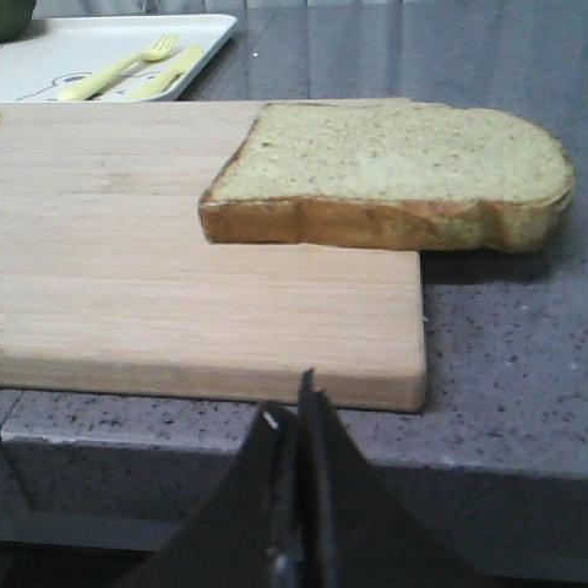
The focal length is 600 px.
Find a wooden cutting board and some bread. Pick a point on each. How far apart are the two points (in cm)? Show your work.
Wooden cutting board: pixel (58, 266), depth ≈ 23.6 cm
Bread: pixel (392, 174), depth ≈ 24.5 cm
Offset in the image plane ≈ 13.7 cm
Depth offset = 24.5 − 23.6 = 0.9 cm
Total distance = √(offset in the image plane² + depth offset²) = √(13.7² + 0.9²) = 13.7 cm
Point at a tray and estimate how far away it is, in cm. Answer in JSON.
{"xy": [60, 49], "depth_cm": 57.7}
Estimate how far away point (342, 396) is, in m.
0.18
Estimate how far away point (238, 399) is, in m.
0.19
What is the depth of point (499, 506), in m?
0.17
